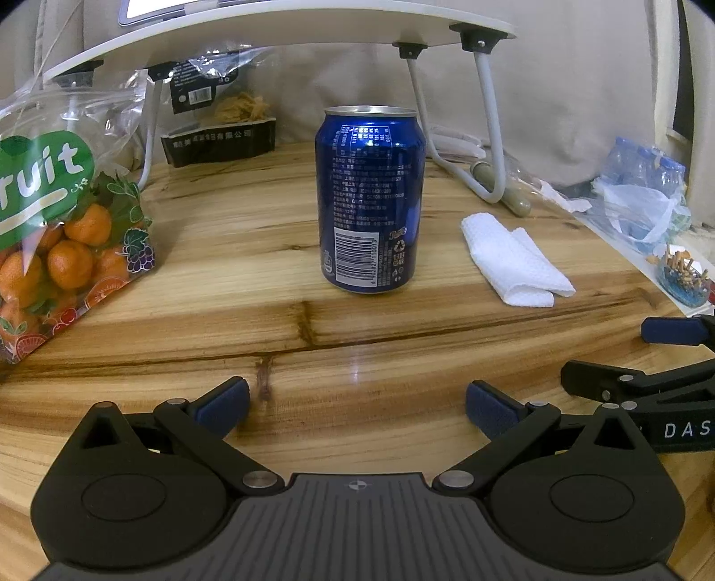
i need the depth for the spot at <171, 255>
256 mm
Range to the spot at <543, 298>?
204 mm
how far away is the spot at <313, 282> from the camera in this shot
224 mm
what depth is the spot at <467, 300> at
211 mm
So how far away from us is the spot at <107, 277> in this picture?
197 mm
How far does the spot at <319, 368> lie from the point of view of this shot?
166 mm
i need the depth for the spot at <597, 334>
182 mm
